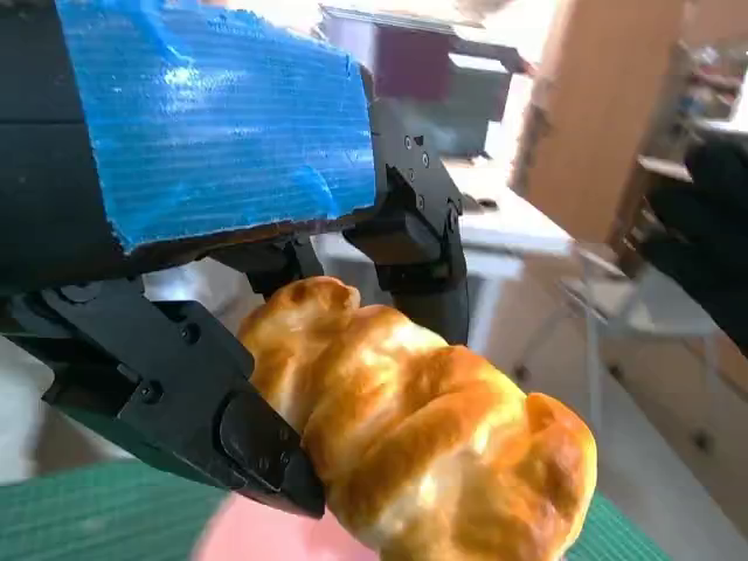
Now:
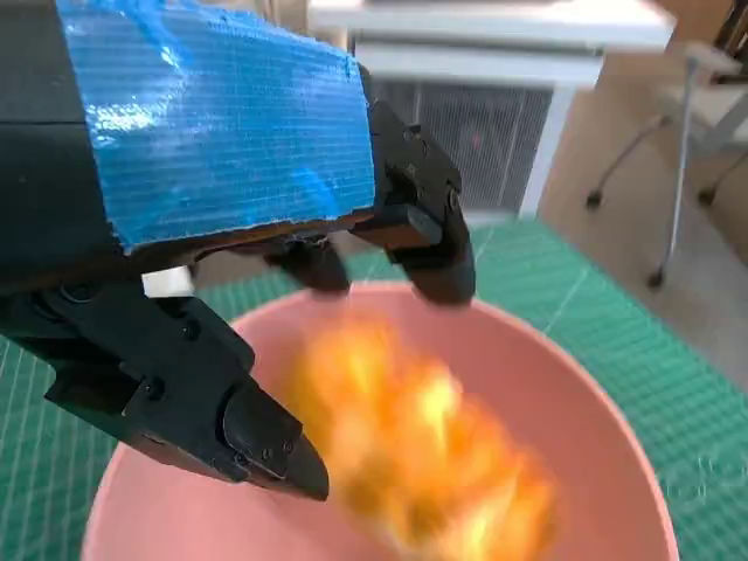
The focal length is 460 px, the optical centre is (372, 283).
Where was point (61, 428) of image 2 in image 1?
out of view
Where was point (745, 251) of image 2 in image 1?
[656, 421]
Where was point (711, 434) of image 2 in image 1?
out of view
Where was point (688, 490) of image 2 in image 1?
out of view
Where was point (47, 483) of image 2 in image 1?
out of view
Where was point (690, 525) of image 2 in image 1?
out of view
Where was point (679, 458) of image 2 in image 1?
out of view
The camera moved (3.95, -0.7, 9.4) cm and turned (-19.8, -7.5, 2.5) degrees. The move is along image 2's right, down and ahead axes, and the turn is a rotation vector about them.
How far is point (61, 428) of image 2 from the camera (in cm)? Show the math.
Same point in image 1: out of view, so can't triangulate
Estimated depth ≈ 27.3 cm
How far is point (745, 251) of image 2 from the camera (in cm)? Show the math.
Same point in image 1: (656, 421)
Lens distortion: small
Without the rotation = (656, 421) rotated by (19.8, 7.5, -2.5) degrees = (736, 249)
Shift in x = 736 - 745 = -9 px, too small to triangulate
Estimated depth ≈ 162.1 cm
